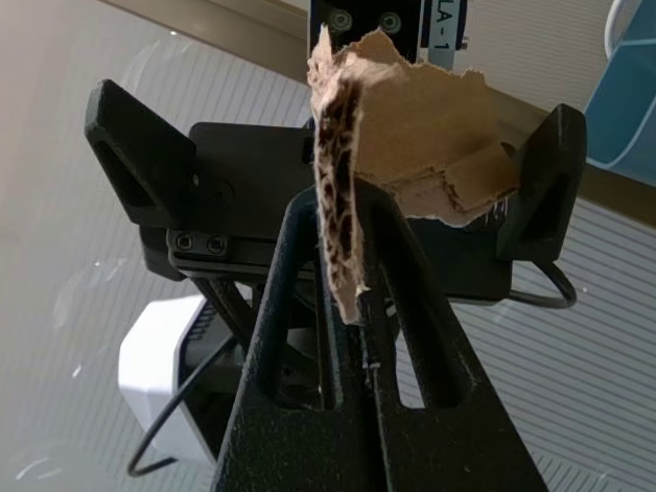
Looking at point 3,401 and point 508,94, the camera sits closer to point 508,94.
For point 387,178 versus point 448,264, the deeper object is point 448,264.
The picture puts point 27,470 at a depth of 84.3 centimeters.
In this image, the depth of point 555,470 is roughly 81.6 centimeters.
